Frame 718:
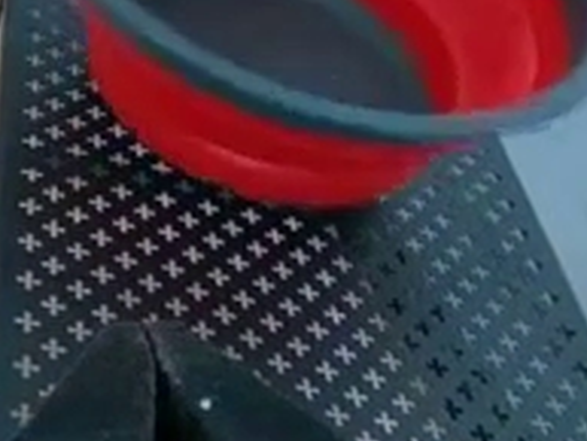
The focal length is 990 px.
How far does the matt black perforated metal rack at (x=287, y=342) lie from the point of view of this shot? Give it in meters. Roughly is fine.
approximately 0.32 m
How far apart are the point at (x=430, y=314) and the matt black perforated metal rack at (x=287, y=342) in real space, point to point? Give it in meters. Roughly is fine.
approximately 0.07 m
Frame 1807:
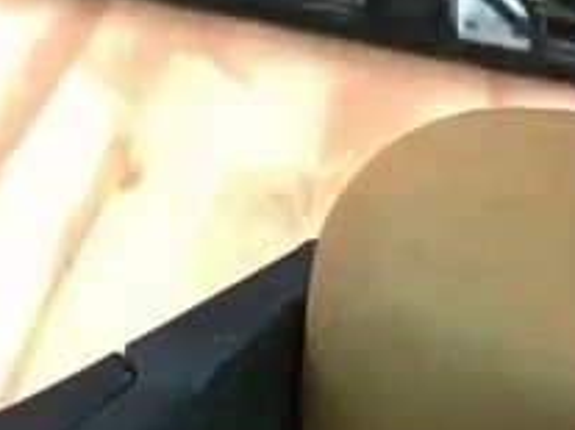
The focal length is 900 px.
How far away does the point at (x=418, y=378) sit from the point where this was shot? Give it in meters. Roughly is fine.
approximately 0.08 m
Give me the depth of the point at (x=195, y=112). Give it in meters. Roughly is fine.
approximately 0.51 m
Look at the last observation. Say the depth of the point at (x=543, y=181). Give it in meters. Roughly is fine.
approximately 0.09 m
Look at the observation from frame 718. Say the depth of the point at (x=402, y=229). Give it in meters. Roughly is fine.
approximately 0.39 m
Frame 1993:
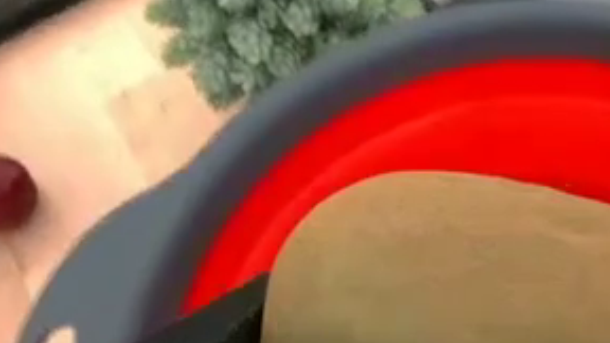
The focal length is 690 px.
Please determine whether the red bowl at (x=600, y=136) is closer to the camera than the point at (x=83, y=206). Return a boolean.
true
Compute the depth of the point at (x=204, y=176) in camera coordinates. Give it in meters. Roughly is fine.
approximately 0.18 m
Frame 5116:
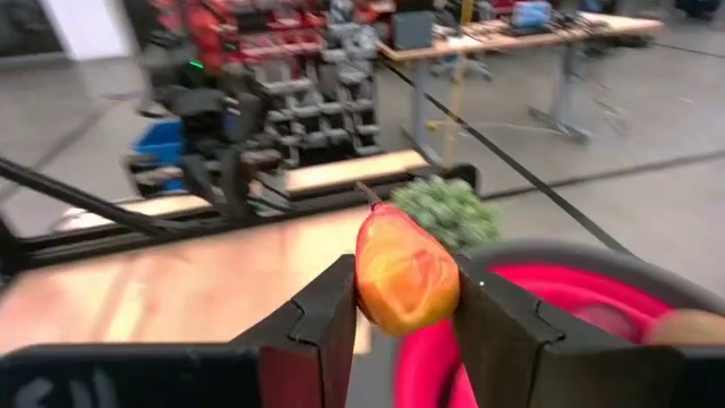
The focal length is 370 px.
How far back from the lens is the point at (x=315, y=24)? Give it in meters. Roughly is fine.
approximately 2.07 m
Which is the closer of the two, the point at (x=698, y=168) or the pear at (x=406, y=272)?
the pear at (x=406, y=272)
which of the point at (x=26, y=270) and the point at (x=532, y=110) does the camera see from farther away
the point at (x=532, y=110)
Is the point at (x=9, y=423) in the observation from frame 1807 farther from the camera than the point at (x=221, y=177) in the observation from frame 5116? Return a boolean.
false
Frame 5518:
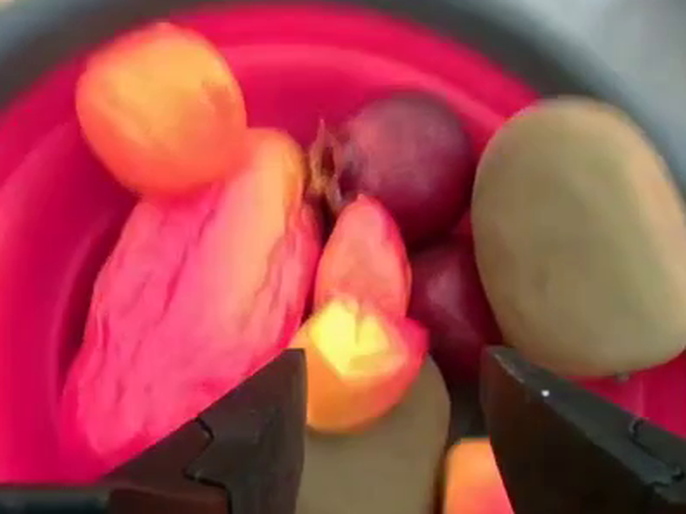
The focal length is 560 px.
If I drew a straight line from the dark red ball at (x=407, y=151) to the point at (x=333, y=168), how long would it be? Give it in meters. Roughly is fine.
approximately 0.02 m
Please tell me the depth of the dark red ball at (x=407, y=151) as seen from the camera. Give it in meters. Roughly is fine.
approximately 0.15 m
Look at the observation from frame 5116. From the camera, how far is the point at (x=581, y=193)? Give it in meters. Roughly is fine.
approximately 2.15 m
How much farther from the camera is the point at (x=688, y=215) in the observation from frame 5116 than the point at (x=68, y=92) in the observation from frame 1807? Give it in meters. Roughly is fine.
1.39 m
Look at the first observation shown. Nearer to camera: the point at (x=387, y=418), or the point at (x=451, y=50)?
the point at (x=387, y=418)
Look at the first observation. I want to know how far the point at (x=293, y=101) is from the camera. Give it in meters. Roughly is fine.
approximately 0.30 m
